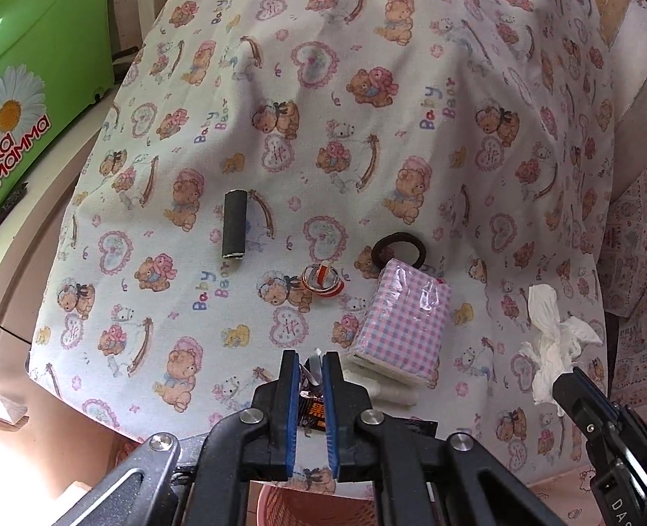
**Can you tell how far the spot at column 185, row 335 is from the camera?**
6.9 inches or so.

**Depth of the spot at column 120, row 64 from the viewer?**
Around 11.7 inches.

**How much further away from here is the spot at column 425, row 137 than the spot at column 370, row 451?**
by 4.3 inches

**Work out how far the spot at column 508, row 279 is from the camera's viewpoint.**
9.5 inches.

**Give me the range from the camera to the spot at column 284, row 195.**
I'd estimate 8.4 inches.

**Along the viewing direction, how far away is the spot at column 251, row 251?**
Approximately 8.3 inches.

